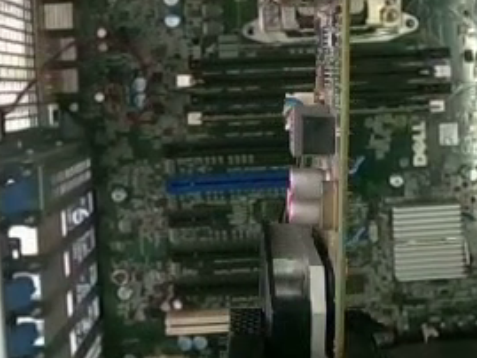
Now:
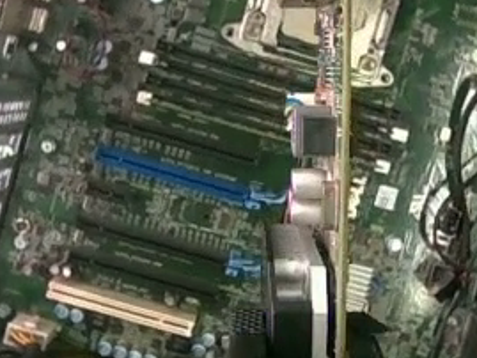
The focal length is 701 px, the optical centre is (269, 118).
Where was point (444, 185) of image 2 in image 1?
out of view
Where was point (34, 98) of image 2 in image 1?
[92, 154]
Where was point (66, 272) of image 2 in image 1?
[177, 305]
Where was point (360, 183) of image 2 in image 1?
[420, 129]
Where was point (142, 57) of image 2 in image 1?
[179, 81]
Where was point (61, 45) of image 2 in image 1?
[99, 96]
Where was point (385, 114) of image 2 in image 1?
[422, 56]
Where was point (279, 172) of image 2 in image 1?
hidden
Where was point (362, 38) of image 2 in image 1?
out of view
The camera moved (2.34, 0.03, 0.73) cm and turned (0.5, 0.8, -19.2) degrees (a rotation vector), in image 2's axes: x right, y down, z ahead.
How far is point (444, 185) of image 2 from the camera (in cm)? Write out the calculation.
Match in image 1: out of view, so can't triangulate
Estimated depth: about 41.0 cm
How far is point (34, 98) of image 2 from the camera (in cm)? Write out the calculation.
Match in image 1: (92, 154)
Lens distortion: small
Corrected for the turn = (92, 154) rotated by (-0.5, -0.8, 19.2) degrees = (79, 98)
Shift in x = 79 - 34 = 45 px
Pixels from centre = 79 - 269 = -190 px
Depth = (focal length * move right - pixels from centre * move ahead) / shift = (701 * 2.34 - (-190) * 0.73) / 45 = (1640.34 - (-138.7)) / 45 = 1779.04 / 45 = 39.5 cm
